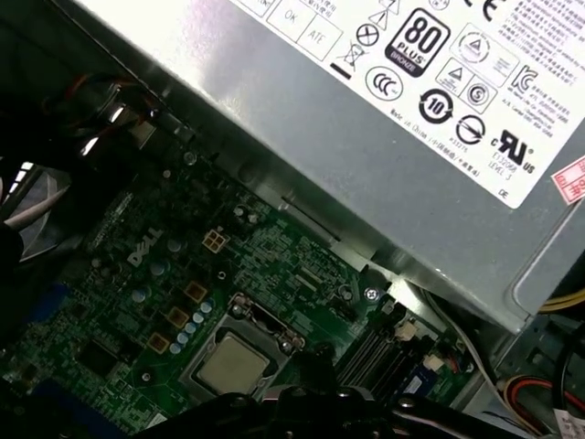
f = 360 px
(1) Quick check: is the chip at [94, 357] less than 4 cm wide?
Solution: Yep.
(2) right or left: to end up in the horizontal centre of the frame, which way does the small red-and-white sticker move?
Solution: left
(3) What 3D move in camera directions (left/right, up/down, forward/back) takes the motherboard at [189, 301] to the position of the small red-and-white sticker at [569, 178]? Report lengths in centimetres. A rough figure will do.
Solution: right 12, up 5, back 14
